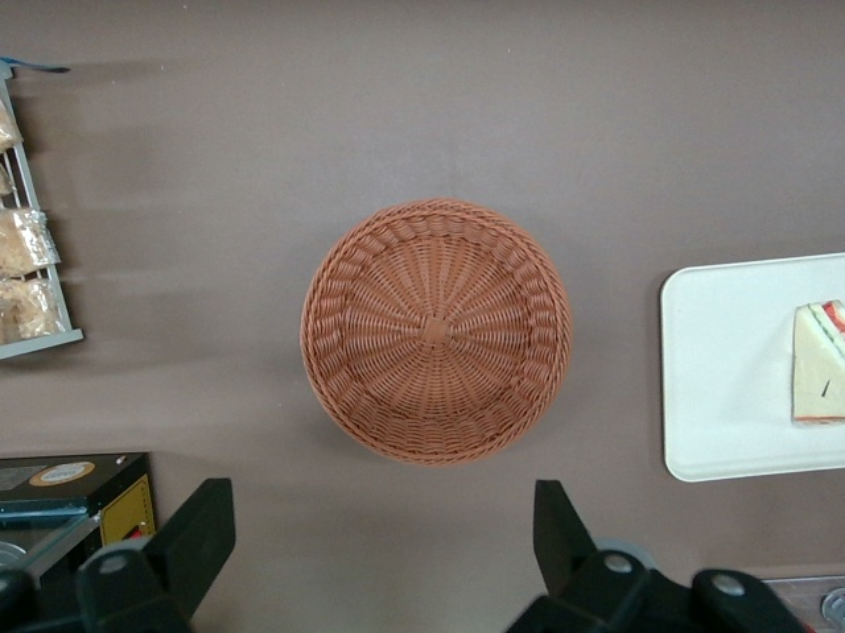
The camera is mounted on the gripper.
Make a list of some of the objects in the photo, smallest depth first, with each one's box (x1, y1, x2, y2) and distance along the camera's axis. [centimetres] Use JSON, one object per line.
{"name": "black yellow box", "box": [0, 452, 156, 584], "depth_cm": 50.8}
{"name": "packaged bread", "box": [0, 208, 59, 278], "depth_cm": 54.5}
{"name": "packaged bread", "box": [0, 278, 65, 343], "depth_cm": 55.7}
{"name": "round wicker basket", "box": [301, 199, 572, 466], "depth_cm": 59.3}
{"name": "white rectangular tray", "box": [661, 253, 845, 481], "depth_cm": 60.6}

